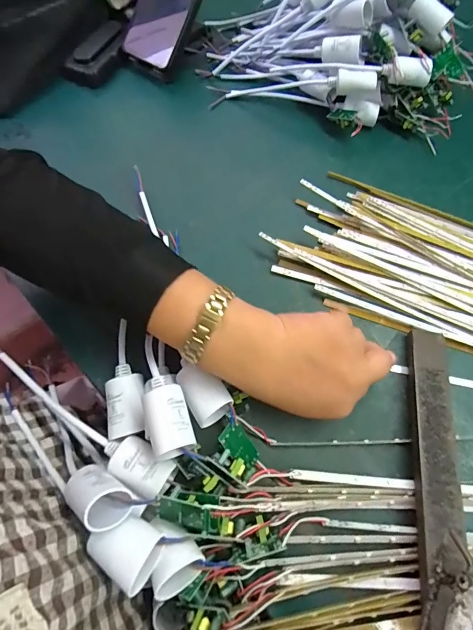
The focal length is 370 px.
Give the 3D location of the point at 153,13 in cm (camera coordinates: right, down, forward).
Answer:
(-10.7, -40.0, 44.9)

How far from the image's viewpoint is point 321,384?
0.839 feet

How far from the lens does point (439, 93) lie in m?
0.38

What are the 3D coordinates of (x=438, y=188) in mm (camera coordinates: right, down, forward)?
(235, -147, 378)

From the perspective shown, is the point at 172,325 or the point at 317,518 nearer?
the point at 172,325

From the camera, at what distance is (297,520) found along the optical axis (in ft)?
0.94

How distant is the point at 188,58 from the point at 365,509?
552mm

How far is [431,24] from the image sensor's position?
1.093 ft

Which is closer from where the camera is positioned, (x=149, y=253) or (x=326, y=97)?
(x=149, y=253)

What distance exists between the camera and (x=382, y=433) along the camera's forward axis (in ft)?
1.00

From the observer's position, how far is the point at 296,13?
0.39 meters

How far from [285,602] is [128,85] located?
0.55m

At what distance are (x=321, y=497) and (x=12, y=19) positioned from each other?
1.950 feet

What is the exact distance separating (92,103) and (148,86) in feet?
0.24

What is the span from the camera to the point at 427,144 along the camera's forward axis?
1.284 feet

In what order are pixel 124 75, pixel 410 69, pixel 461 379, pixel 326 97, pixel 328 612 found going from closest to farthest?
pixel 328 612
pixel 461 379
pixel 410 69
pixel 326 97
pixel 124 75

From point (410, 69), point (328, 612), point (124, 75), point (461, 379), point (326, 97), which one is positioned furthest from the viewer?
point (124, 75)

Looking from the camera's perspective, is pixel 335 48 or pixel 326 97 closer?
pixel 335 48

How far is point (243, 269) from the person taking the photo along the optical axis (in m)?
0.36

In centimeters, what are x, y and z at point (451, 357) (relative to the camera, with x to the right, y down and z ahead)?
(19.7, 3.6, 31.8)

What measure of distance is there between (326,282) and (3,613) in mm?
288

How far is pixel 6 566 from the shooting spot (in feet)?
0.73

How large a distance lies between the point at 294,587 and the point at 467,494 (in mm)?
142
